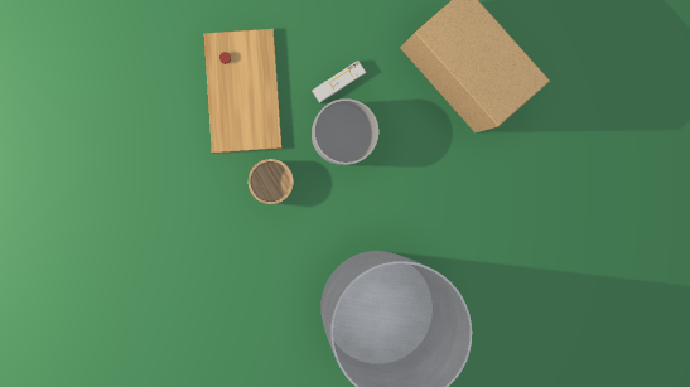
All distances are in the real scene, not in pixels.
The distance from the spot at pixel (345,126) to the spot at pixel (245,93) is 9.7 centimeters.
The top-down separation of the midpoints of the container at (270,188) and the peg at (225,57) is 12.1 centimeters.
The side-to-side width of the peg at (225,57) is 1.0 centimeters.
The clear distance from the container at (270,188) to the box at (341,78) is 6.6 centimeters.
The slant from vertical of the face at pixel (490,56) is 90°.
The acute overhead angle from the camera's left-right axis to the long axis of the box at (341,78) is 33°.
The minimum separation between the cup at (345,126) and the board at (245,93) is 2.8 centimeters.
